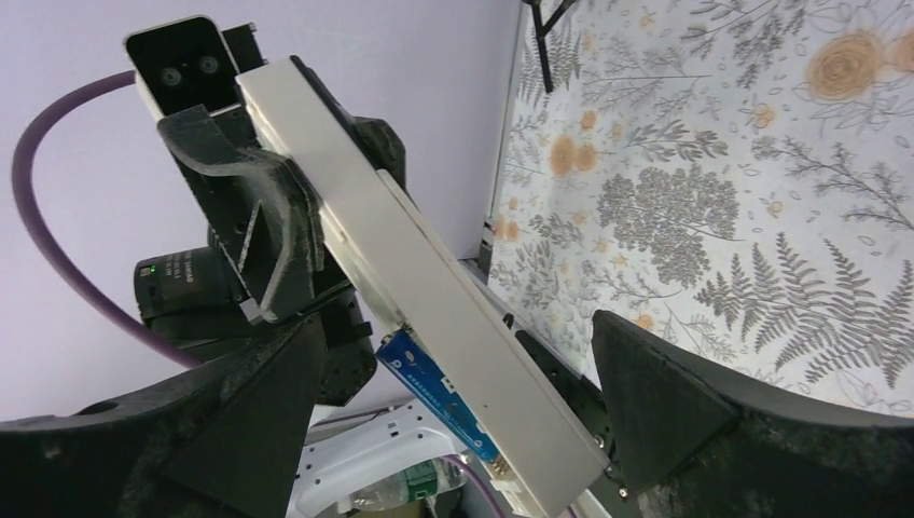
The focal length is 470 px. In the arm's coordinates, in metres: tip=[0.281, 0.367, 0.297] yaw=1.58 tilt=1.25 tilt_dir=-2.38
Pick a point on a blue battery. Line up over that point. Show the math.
Blue battery: at (401, 355)
Where the gripper would land: (902, 269)
Offset right in the image ≈ 0.016 m (measured parallel to the ground, though from here the point appears left of the landing spot)
Offset up in the image ≈ -0.003 m
Image right, in the arm's axes = (cos(yaw), sin(yaw)) = (cos(1.58), sin(1.58)) = (-0.009, 1.000)
Image up, in the arm's axes = (-sin(yaw), cos(yaw)) = (-1.000, -0.009)
Move = offset right × image right + offset up × image up = 0.016 × (-0.009, 1.000) + (-0.003) × (-1.000, -0.009) = (0.003, 0.016) m
Goal = tip + move = (0.281, 0.367) + (0.003, 0.016) = (0.284, 0.383) m
Distance to move = √(0.003² + 0.016²) = 0.016 m
Lined up already (within 0.02 m)? 0.016 < 0.02, so yes
